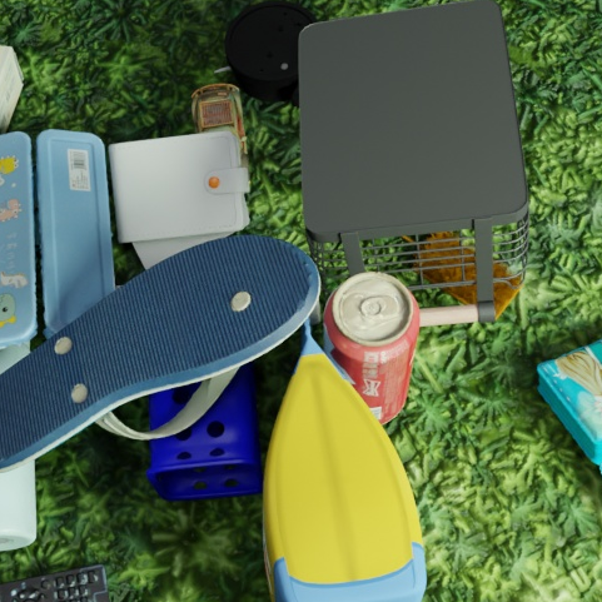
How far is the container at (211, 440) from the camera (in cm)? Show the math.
Endpoints: (247, 364), (247, 495)
True span: about 10.3 cm
Span in pixels = 495 - 364 = 131 px
Focal length: about 1150 px
Depth = focal length * true span / span in pixels = 1150 * 10.3 / 131 = 90.4 cm
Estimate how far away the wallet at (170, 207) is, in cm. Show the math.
Endpoints: (148, 139), (148, 268)
True span: about 11.2 cm
Span in pixels = 268 - 139 = 129 px
Depth = focal length * true span / span in pixels = 1150 * 11.2 / 129 = 99.8 cm
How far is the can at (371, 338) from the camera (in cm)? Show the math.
Endpoints: (399, 279), (373, 413)
True span: about 10.1 cm
Span in pixels = sqrt((399 - 373)^2 + (413 - 279)^2) = 136 px
Depth = focal length * true span / span in pixels = 1150 * 10.1 / 136 = 85.4 cm
